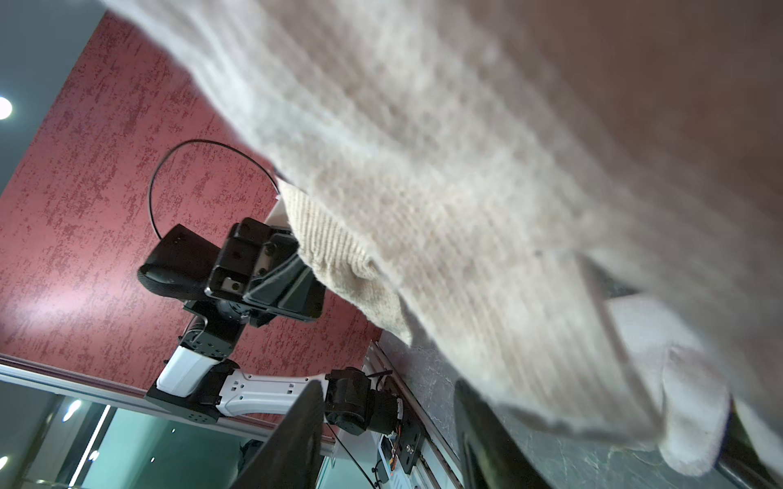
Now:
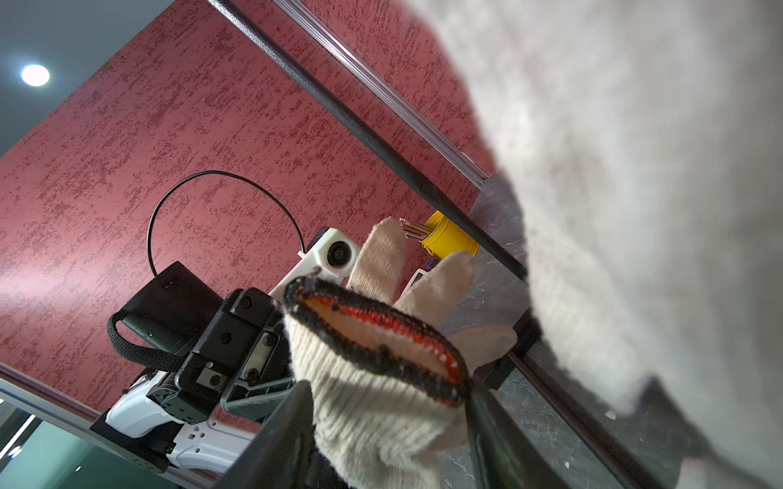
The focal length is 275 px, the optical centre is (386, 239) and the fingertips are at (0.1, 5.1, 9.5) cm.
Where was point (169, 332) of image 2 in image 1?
[187, 278]
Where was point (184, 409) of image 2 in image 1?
[211, 343]
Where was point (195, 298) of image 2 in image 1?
[202, 251]
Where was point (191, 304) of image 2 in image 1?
[200, 256]
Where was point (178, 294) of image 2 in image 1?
[187, 248]
